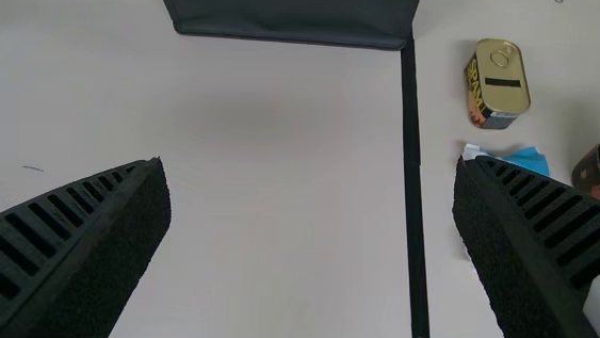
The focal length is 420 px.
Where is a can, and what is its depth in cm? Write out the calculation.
Position in the image: (493, 74)
Endpoints: (492, 39), (501, 128)
Span in pixels = √((501 − 492)² + (128 − 39)²) = 89 px
Actual span ≈ 10.6 cm
Distance = focal length × actual span / span in pixels = 420 × 10.6 / 89 = 50.0 cm
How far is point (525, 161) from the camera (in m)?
0.45
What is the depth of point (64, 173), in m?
0.44
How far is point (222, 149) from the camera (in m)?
0.46
